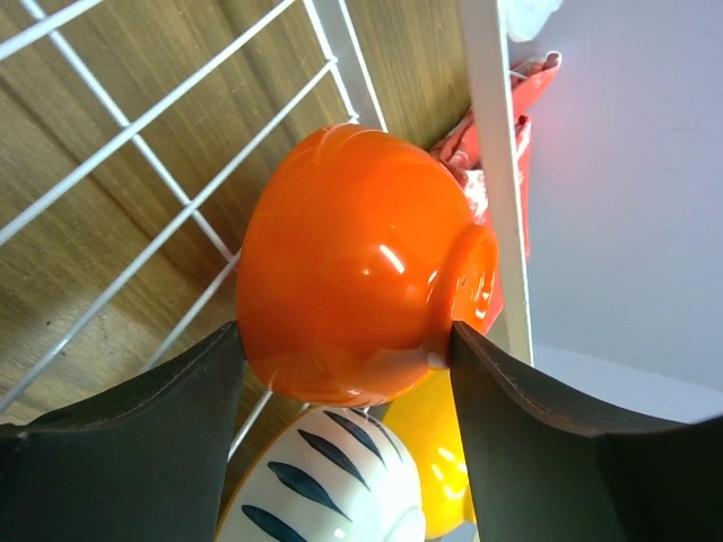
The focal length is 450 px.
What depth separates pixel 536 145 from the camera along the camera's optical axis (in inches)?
18.81

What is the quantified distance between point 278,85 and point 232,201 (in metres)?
0.061

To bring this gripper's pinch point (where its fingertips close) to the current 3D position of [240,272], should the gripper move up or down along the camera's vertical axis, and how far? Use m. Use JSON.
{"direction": "up", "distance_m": 0.020}

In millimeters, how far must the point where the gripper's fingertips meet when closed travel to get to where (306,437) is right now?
58

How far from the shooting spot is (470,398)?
4.41 inches

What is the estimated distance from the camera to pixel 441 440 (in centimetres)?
25.4

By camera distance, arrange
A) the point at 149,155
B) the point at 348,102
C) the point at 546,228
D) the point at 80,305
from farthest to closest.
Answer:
the point at 546,228 > the point at 348,102 > the point at 80,305 > the point at 149,155

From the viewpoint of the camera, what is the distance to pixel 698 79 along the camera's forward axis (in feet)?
1.194

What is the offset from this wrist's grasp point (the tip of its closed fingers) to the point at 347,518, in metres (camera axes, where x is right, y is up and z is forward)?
(0.000, -0.070, 0.011)

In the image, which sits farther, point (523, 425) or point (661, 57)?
point (661, 57)

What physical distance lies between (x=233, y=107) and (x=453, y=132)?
0.198m

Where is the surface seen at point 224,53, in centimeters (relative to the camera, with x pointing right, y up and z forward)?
(-4.2, 6.6, 13.2)

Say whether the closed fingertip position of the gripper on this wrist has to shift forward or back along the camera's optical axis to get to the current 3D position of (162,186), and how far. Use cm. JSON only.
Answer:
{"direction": "forward", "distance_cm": 2.2}

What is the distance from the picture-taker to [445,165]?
0.955 ft

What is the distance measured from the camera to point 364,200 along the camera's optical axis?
0.129 m

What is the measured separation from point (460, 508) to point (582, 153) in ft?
1.230

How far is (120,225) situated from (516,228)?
0.163 meters

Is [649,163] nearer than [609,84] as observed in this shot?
No

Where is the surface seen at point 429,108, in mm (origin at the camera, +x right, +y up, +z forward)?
(50, 127, 341)

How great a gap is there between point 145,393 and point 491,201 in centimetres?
15.7

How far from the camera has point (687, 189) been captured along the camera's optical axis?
1.437 feet

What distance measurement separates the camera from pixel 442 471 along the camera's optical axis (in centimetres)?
24.8

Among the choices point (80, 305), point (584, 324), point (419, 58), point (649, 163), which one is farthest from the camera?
point (584, 324)

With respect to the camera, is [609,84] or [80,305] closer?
[80,305]

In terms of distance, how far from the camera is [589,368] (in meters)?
0.724

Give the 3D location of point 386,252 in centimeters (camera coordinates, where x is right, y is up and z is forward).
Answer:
(0.6, 0.6, 12.7)
